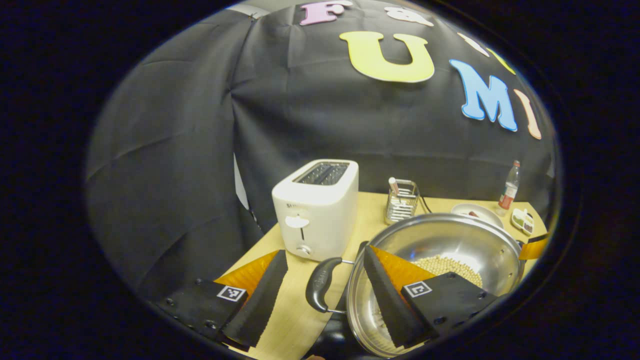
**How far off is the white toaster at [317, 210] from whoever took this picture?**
around 0.232 meters

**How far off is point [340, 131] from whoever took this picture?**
around 0.498 meters

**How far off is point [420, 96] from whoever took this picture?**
around 0.372 meters

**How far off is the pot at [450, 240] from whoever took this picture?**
around 0.201 meters

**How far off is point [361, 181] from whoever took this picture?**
around 0.566 meters

